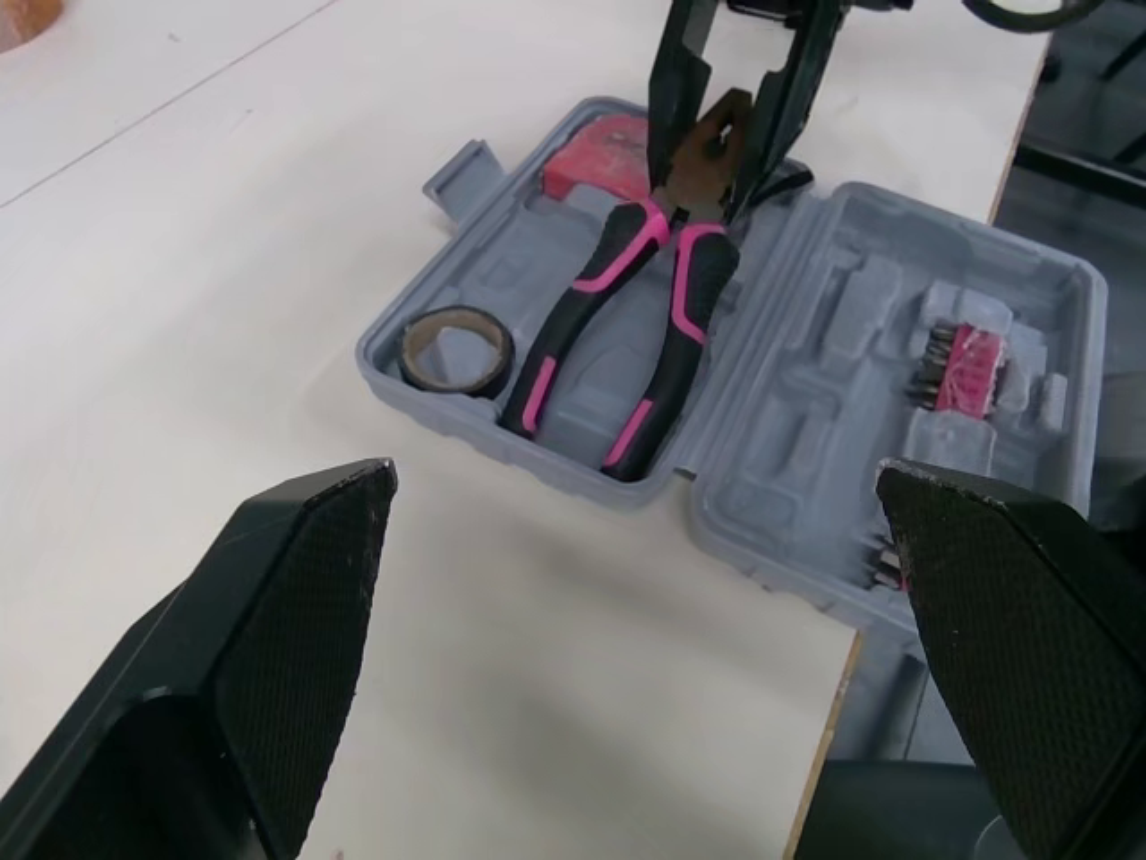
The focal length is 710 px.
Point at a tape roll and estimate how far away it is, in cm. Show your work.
Position in the image: (423, 330)
Opposite edges: (401, 344), (513, 356)
Size in pixels = √((513 - 401)² + (356 - 344)²) = 113 px
Physical size ≈ 4.2 cm
Distance = focal length × physical size / size in pixels = 710 × 4.2 / 113 = 26.4 cm
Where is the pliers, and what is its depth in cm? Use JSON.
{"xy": [690, 196], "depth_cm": 26.3}
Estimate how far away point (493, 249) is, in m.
0.294
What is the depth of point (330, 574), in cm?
7.7
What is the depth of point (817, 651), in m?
0.217
